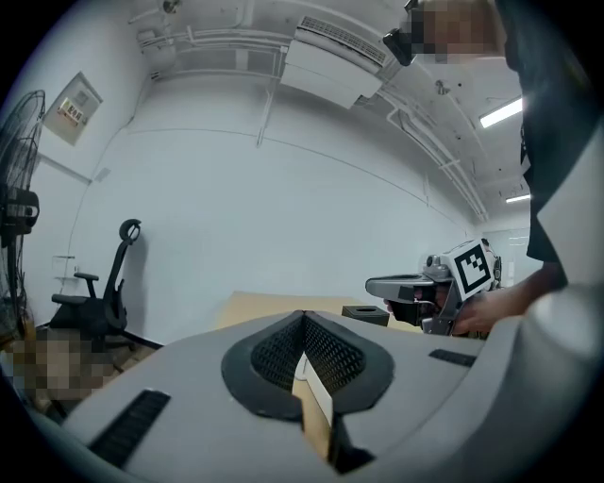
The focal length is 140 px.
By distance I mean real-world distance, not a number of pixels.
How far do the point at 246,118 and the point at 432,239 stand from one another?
3.048 m

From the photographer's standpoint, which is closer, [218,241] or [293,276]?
[218,241]

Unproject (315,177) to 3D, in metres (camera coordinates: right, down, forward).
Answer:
(0.121, -0.597, 1.291)

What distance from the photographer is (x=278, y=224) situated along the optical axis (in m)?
1.163

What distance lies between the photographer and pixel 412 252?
5.456 feet

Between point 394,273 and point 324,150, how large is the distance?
5.290 ft

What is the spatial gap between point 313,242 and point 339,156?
100.0 cm

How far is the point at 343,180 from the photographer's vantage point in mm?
1386

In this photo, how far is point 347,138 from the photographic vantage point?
1.456 m

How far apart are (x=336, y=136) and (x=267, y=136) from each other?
0.789 metres

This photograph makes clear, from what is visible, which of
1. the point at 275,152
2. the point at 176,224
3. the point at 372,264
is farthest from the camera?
the point at 372,264

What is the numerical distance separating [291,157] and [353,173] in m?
0.696

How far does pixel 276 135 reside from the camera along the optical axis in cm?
120.8

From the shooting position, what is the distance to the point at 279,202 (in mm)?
1177

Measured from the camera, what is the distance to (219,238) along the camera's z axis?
3.352ft

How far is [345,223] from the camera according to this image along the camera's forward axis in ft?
4.444

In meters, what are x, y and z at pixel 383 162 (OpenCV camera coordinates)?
(1.067, -1.030, 1.604)

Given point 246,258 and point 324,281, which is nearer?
point 246,258

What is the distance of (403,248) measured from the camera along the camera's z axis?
1.600 meters

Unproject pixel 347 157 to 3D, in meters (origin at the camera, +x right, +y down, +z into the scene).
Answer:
(0.502, -0.936, 1.428)

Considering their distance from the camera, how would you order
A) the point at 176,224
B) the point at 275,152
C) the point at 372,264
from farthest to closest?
the point at 372,264, the point at 275,152, the point at 176,224

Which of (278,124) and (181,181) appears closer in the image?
(181,181)

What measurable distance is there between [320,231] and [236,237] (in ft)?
2.341
